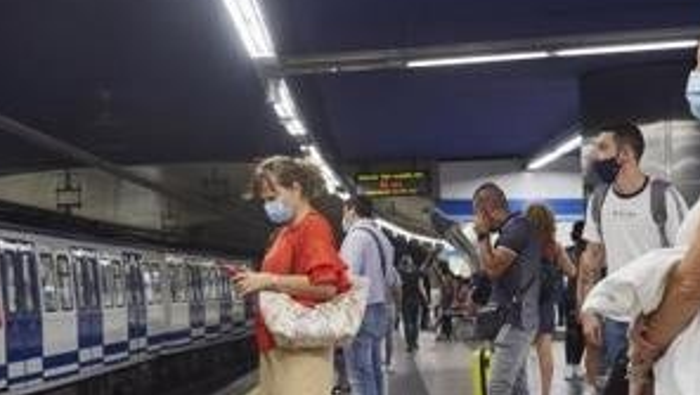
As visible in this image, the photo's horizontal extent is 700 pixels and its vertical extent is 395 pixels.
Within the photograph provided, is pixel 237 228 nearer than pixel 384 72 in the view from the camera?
No

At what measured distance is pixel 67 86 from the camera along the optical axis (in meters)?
16.3

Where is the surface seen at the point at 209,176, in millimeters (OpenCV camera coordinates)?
(-3625, -543, 30856)

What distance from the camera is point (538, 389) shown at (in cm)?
1276

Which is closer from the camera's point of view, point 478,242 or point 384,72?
point 478,242

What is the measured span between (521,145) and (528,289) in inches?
751

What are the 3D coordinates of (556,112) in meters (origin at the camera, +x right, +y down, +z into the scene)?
(3.44, -1.41, 20.19)

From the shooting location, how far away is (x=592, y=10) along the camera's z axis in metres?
12.2

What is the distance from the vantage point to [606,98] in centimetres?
1429

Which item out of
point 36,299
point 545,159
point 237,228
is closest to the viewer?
point 36,299

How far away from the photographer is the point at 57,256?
12563 millimetres

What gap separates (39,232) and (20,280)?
90 centimetres

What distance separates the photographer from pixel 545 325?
8.58 metres

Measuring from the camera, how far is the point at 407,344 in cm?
2022

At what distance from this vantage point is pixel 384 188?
2449cm

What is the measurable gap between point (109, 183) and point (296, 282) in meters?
25.4

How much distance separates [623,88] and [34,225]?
683 centimetres

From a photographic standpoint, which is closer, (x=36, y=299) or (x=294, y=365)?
(x=294, y=365)

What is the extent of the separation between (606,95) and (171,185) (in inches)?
704

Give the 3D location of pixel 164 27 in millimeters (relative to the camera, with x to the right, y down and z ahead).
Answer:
(-1985, -1813, 12901)

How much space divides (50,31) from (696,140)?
6967mm

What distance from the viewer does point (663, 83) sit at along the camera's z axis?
1364cm

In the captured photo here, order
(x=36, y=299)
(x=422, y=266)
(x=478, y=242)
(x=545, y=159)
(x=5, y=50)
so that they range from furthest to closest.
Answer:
(x=545, y=159) > (x=422, y=266) > (x=5, y=50) > (x=36, y=299) > (x=478, y=242)
